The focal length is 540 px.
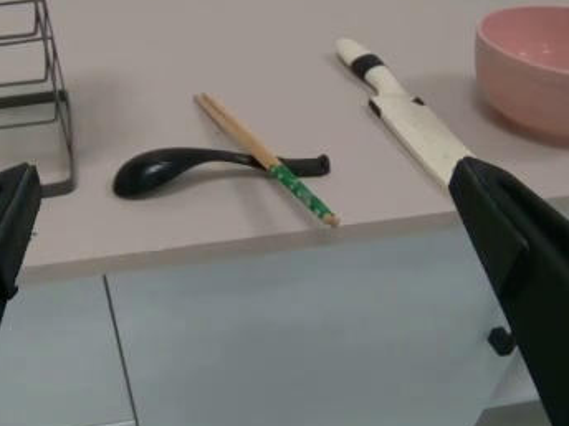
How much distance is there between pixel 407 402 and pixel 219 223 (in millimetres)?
345

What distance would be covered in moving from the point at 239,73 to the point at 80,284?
0.285 metres

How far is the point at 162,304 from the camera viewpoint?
15.69 inches

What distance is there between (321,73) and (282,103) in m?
0.075

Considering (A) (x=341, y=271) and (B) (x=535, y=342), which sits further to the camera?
(A) (x=341, y=271)

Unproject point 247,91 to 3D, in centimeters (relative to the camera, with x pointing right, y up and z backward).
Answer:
(-3.8, 11.8, -52.4)

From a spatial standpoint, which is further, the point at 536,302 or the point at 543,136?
the point at 543,136

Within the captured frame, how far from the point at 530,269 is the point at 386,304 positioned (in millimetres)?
372

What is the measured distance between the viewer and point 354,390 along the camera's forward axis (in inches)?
21.79

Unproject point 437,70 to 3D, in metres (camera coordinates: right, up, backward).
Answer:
(0.153, 0.146, -0.574)

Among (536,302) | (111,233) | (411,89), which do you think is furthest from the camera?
(411,89)

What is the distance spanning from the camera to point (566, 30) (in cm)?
52.5

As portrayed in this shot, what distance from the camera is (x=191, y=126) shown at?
0.468m

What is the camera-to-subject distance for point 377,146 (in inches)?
18.04

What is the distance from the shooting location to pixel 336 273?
425mm

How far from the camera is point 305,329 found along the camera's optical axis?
463 millimetres

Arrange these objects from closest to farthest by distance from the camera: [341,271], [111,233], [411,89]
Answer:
[111,233], [341,271], [411,89]

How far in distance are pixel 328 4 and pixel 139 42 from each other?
0.263 meters

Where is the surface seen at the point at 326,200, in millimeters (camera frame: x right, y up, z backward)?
(29, 9, -398)

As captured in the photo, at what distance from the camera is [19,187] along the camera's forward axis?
4.30 inches

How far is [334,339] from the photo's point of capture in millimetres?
486

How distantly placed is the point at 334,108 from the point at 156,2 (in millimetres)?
360

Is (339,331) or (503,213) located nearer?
(503,213)
